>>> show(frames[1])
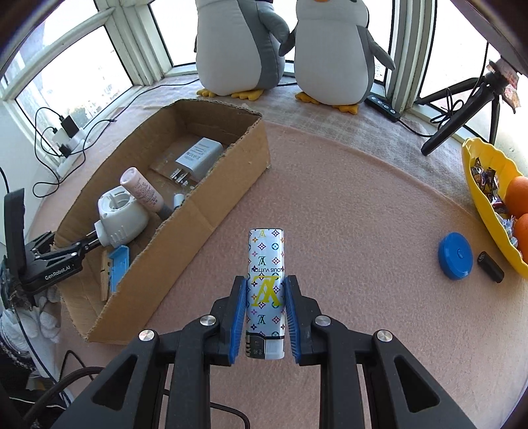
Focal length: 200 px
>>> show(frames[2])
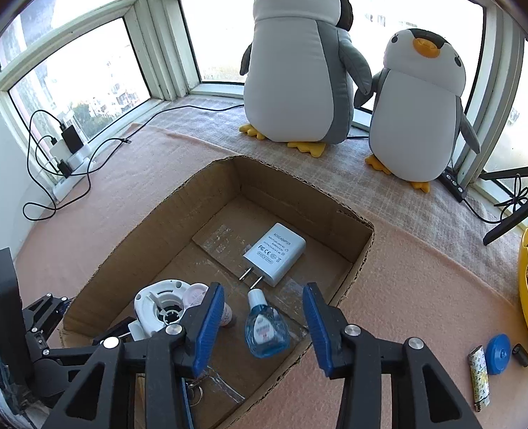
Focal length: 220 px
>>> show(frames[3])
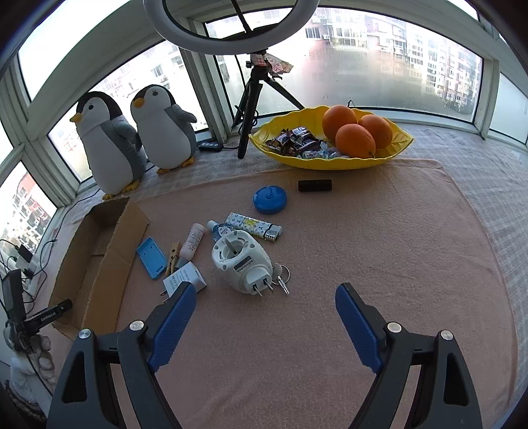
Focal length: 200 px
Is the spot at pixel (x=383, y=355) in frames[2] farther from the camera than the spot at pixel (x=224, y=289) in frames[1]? no
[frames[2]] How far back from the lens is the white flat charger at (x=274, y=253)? 18.1 centimetres
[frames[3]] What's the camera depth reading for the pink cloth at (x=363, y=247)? 23.3 centimetres
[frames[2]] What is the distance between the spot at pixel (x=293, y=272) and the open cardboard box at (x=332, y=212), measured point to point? 6.6 centimetres
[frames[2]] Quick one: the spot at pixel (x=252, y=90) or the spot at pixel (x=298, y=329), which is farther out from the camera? the spot at pixel (x=252, y=90)
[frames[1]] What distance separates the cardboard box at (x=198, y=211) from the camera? 15.2 centimetres
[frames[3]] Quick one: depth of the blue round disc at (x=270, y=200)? 29.3 centimetres
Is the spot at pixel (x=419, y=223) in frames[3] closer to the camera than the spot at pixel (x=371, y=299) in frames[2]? no
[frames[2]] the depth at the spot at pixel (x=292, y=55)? 22.1 centimetres
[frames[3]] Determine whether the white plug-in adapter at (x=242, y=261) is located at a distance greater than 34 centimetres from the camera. no
